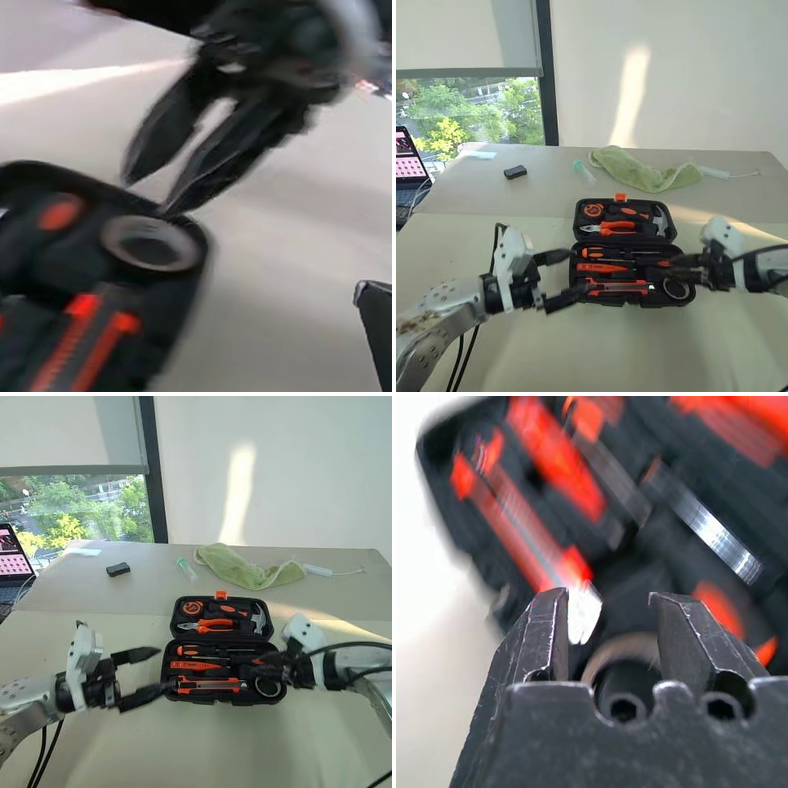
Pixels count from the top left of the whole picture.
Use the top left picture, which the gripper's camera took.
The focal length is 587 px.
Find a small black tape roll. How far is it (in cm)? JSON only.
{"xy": [152, 243], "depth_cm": 29.8}
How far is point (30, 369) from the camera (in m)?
0.220
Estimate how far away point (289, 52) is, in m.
0.243
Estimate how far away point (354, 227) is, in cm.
38.5
